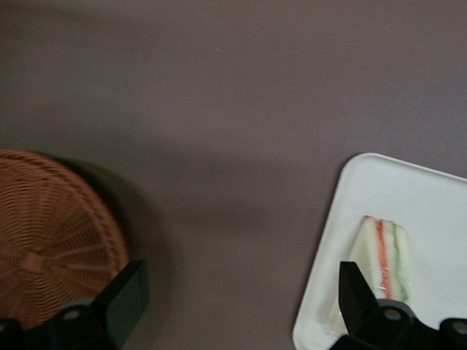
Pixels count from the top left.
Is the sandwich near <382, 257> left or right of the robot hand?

right

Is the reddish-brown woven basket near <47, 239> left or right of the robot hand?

left

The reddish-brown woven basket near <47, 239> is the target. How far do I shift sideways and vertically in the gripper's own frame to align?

left 27.1 centimeters, then down 8.8 centimeters

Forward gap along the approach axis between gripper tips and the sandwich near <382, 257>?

about 20.2 centimeters

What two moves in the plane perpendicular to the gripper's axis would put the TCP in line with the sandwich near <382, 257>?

right 14.5 centimeters, then down 9.6 centimeters

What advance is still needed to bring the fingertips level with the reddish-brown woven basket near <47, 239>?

about 23.8 centimeters

